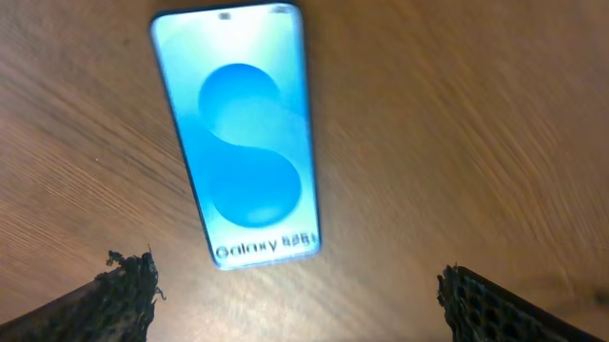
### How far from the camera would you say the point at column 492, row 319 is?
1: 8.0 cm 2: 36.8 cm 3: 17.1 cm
1

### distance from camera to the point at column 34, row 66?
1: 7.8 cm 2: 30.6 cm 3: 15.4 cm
3

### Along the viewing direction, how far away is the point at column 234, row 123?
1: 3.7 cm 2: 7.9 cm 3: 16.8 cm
3

